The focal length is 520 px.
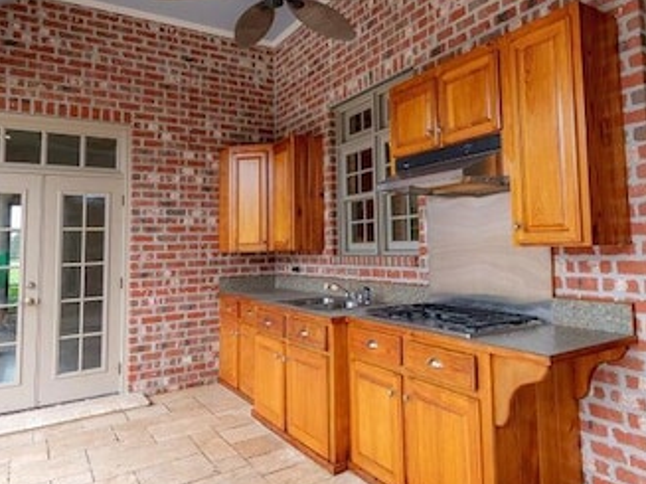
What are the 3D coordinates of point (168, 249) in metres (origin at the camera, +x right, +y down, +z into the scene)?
(-1.43, 0.05, 5.41)

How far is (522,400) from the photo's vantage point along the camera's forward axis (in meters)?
2.28

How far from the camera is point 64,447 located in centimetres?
409

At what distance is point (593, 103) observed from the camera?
2.08 meters

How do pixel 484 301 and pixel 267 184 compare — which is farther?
pixel 267 184

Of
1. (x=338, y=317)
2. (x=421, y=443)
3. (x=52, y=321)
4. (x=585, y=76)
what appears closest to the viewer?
(x=585, y=76)

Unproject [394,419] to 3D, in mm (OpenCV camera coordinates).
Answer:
(396, 925, 2785)

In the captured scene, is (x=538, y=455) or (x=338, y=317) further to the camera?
(x=338, y=317)

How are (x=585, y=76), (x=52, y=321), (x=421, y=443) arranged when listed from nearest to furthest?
(x=585, y=76)
(x=421, y=443)
(x=52, y=321)

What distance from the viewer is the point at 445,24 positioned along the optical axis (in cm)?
327

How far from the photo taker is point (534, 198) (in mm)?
2321

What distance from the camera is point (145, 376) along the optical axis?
528cm

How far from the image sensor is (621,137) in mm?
2154

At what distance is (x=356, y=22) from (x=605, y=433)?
353 cm

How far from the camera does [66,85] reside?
503cm

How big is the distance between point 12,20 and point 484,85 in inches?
168

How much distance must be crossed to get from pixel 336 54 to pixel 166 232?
2.38m

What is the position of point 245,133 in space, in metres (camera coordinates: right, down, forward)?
(-0.78, -1.19, 5.80)

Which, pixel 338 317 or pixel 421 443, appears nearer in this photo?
pixel 421 443

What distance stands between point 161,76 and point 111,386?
9.74 feet

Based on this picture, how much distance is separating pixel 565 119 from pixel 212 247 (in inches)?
162

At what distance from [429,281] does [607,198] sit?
1530 millimetres

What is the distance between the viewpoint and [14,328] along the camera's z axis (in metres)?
4.98
